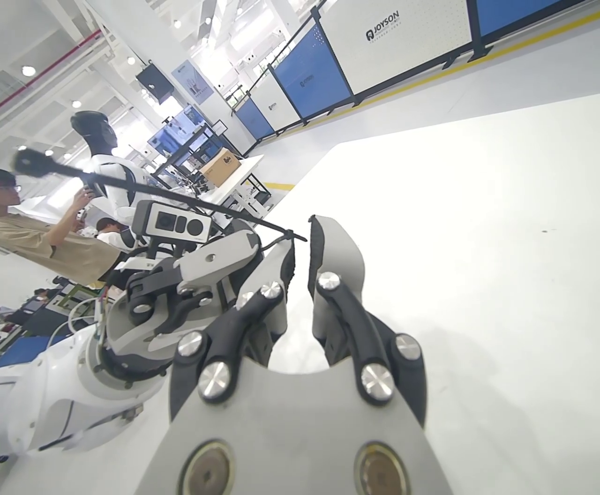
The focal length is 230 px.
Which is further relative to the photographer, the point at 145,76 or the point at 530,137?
the point at 145,76

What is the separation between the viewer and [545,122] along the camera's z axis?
273 mm

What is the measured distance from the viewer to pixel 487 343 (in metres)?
0.179

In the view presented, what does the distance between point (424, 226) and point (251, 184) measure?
259.1cm

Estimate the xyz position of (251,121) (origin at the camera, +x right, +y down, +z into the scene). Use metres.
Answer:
(-1.152, -2.582, 4.723)

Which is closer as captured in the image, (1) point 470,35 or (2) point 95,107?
(1) point 470,35

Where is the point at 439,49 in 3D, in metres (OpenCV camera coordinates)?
(1.189, -1.628, 1.843)

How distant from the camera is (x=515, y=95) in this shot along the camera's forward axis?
1.194 m

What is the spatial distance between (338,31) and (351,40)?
0.179 metres

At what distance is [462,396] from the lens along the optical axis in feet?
0.548

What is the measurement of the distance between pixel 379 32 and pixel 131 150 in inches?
200.99

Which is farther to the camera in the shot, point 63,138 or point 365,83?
point 63,138

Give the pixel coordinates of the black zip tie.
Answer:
[177, 198]

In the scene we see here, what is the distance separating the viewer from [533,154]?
25.9cm

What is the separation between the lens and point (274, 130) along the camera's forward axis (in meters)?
4.443

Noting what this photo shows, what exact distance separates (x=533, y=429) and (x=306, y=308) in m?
0.237

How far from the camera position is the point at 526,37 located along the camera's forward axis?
1.432 metres

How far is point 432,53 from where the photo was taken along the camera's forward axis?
6.214ft
